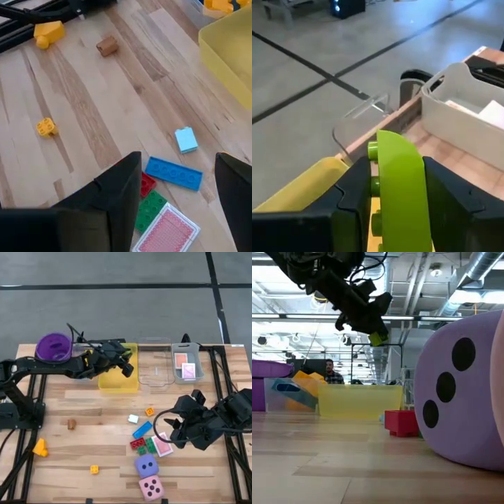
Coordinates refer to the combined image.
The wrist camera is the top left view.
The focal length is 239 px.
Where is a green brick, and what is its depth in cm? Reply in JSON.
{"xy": [151, 208], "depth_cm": 38.4}
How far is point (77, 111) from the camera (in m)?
0.497
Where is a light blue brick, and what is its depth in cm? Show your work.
Pixel: (186, 139)
Opposite edges: (182, 128), (190, 151)
Size in the image = sqrt((190 - 182)^2 + (151 - 128)^2) = 24 px
Actual size ≈ 4.4 cm
Distance = focal length * actual size / size in the image = 239 * 4.4 / 24 = 43.8 cm
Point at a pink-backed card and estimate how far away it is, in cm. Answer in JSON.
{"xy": [167, 230], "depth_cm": 36.9}
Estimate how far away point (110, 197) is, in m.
0.064
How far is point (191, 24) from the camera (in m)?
0.574
